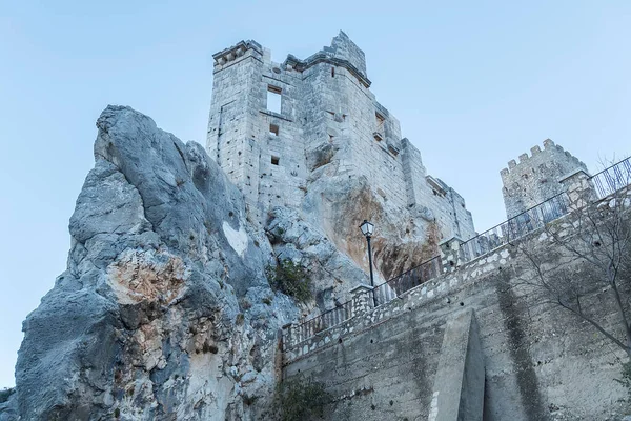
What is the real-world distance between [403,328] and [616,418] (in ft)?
15.0

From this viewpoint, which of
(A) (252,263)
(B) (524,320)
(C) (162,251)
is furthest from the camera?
(A) (252,263)

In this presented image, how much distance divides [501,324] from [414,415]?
251 centimetres

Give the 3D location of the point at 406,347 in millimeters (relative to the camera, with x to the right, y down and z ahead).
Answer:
(1965, 2965, 12023)

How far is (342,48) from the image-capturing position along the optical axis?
83.4 feet

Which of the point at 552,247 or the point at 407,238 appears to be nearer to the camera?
the point at 552,247

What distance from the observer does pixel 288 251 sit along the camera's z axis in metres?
18.0

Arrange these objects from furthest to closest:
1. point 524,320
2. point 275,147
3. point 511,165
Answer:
point 511,165, point 275,147, point 524,320

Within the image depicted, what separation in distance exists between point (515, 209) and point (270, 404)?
2568 cm

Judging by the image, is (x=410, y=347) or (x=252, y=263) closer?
(x=410, y=347)

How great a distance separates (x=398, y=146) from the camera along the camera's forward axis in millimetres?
25766

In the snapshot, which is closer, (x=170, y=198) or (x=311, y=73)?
(x=170, y=198)

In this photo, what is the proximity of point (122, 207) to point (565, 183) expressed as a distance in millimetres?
9825

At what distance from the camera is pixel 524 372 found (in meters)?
10.2

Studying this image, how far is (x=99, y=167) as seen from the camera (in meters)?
13.9

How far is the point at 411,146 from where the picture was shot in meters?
26.2

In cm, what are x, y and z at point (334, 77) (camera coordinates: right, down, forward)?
(84, -576, 2411)

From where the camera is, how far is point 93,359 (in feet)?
34.3

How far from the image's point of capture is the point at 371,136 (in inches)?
936

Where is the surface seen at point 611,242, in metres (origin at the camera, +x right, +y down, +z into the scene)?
(5.34, 0.58, 10.05)

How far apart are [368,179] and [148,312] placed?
38.5 ft

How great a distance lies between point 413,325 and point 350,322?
5.93 feet

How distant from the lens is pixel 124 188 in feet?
44.0
